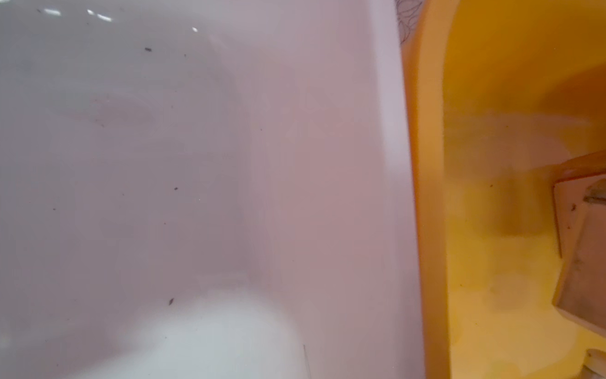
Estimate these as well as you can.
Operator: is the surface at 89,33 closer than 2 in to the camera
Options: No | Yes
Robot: No
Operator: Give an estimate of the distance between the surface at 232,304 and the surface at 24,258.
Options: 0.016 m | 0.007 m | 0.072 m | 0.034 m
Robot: 0.072 m
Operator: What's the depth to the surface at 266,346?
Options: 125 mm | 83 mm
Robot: 125 mm
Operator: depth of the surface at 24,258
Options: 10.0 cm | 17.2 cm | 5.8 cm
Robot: 10.0 cm
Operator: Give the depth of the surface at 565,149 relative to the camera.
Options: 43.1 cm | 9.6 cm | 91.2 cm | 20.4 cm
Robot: 20.4 cm
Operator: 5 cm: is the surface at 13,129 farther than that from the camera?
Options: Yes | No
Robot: Yes
